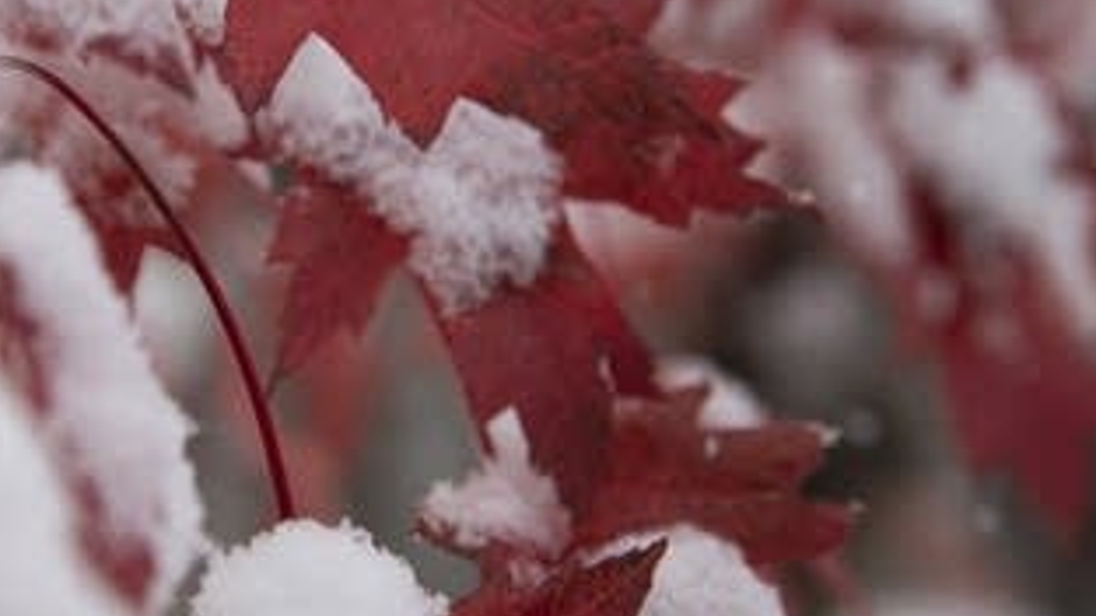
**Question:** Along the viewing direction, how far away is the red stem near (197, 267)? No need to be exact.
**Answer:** 338 mm

